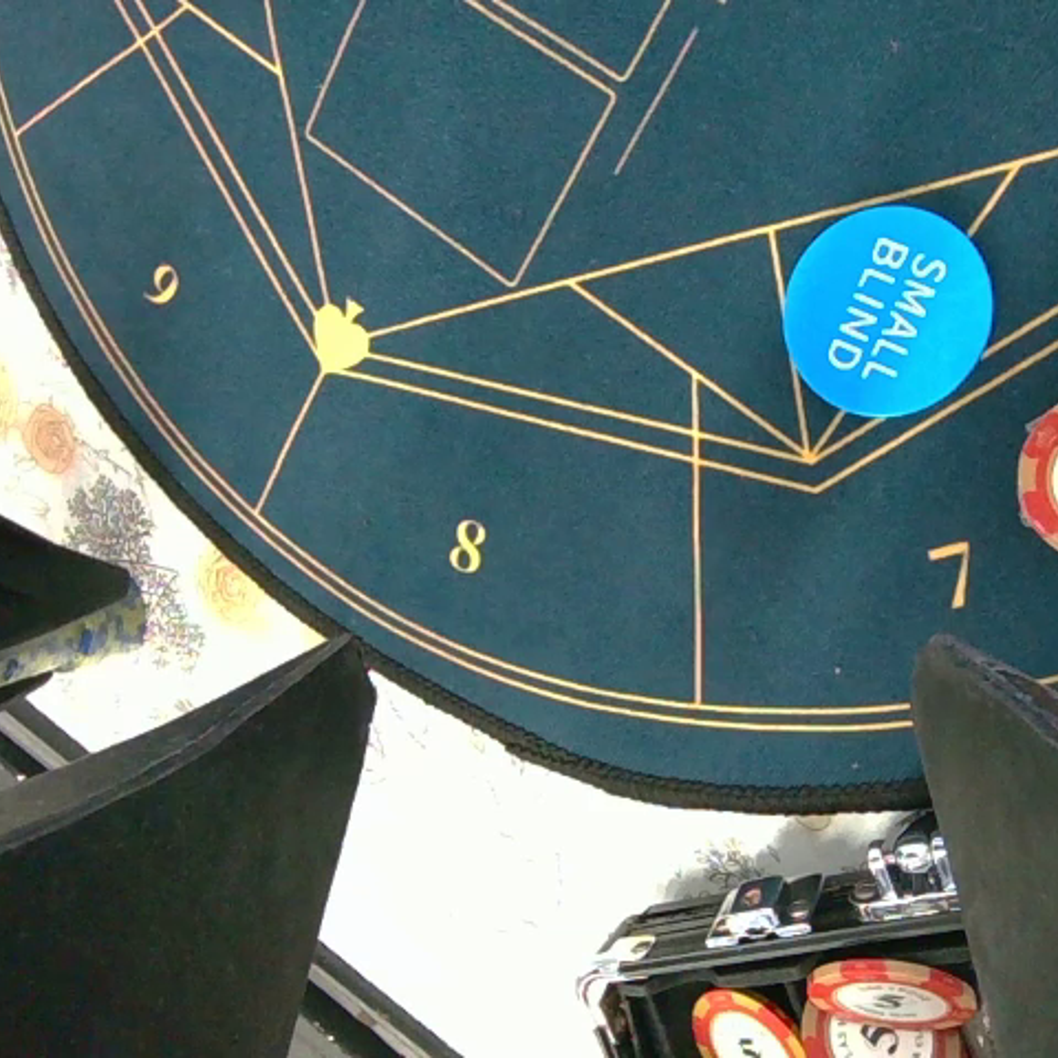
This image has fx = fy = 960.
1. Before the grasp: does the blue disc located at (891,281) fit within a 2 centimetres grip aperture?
No.
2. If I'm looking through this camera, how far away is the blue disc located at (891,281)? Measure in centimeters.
Approximately 23.0 centimetres.
